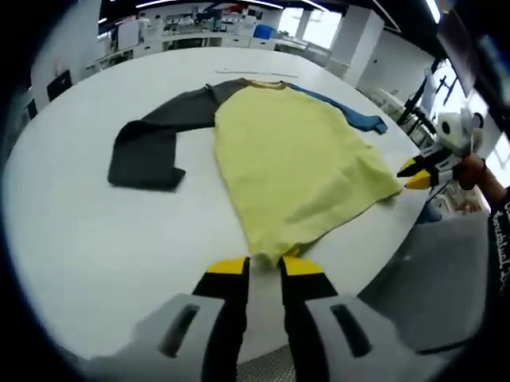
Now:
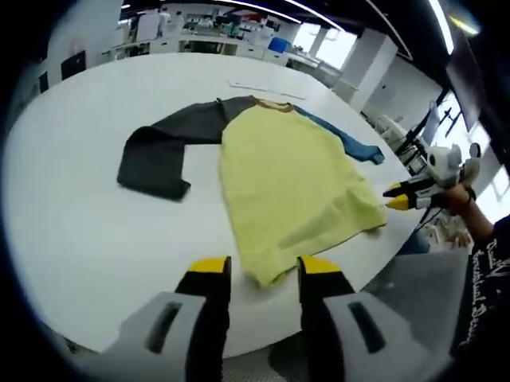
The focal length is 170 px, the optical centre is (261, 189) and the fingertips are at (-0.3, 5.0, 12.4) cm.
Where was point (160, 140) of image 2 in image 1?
[150, 132]
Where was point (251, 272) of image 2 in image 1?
[260, 254]
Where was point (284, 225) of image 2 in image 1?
[290, 202]
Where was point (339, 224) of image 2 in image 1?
[351, 194]
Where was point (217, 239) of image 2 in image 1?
[219, 225]
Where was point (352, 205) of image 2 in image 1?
[364, 173]
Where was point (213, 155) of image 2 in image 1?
[207, 138]
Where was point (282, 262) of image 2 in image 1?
[292, 239]
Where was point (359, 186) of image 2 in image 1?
[368, 154]
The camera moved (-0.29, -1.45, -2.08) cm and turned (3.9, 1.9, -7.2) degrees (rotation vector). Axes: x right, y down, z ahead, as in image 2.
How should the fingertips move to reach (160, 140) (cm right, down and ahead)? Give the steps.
Same point in image 1: (150, 132)
Lens distortion: too large to triangulate
Depth ≈ 22.7 cm
Right of the camera ≈ -16.2 cm
Down from the camera ≈ -7.8 cm
From the fingertips = (right, down, depth) - fingertips = (-16.2, -7.8, 22.7) - (-0.3, 5.0, 12.4) = (-15.9, -12.8, 10.3) cm
If I closed now, would that point be between the fingertips? no
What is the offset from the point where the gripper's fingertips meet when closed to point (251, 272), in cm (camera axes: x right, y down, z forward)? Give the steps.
Same point in image 1: (260, 254)
Lens distortion: small
With the camera's turn undone = (260, 254) rotated by (-3.9, -1.9, 7.2) degrees = (245, 267)
Shift in x = 245 - 251 = -6 px, too small to triangulate
Depth ≈ 16.6 cm
Right of the camera ≈ -1.1 cm
Down from the camera ≈ 9.0 cm
From the fingertips = (right, down, depth) - fingertips = (-1.1, 9.0, 16.6) - (-0.3, 5.0, 12.4) = (-0.8, 4.0, 4.2) cm
If I closed now, would that point be between the fingertips? no
